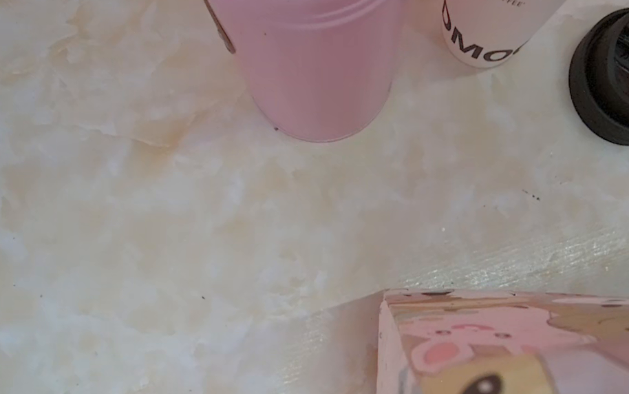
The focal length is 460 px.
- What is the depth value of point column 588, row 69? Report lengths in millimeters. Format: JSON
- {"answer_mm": 320}
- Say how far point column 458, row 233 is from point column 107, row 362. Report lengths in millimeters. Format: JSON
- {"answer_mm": 254}
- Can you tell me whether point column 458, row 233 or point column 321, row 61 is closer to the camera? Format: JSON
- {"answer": "point column 321, row 61"}
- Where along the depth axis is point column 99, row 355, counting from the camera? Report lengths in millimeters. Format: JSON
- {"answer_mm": 320}
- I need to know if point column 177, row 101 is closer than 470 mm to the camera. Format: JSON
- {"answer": true}
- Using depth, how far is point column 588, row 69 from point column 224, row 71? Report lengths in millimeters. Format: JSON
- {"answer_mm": 258}
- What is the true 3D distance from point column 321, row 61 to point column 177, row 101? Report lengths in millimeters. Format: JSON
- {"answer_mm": 153}
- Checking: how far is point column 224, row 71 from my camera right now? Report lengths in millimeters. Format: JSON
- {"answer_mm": 355}
